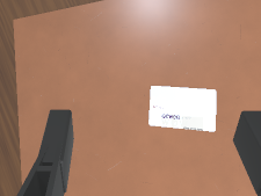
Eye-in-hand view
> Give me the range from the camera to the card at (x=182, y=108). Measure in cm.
The distance from the camera to the card at (x=182, y=108) is 41.1 centimeters.
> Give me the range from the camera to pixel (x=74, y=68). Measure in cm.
The distance from the camera to pixel (x=74, y=68) is 43.9 centimeters.
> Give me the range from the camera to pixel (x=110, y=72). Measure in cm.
The distance from the camera to pixel (x=110, y=72) is 42.9 centimeters.
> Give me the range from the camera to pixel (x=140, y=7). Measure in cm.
The distance from the camera to pixel (x=140, y=7) is 42.5 centimeters.
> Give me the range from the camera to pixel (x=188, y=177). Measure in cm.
The distance from the camera to pixel (x=188, y=177) is 40.8 centimeters.
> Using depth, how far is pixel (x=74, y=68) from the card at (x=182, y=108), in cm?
The real-world distance between pixel (x=74, y=68) and the card at (x=182, y=108) is approximately 16.4 centimeters.
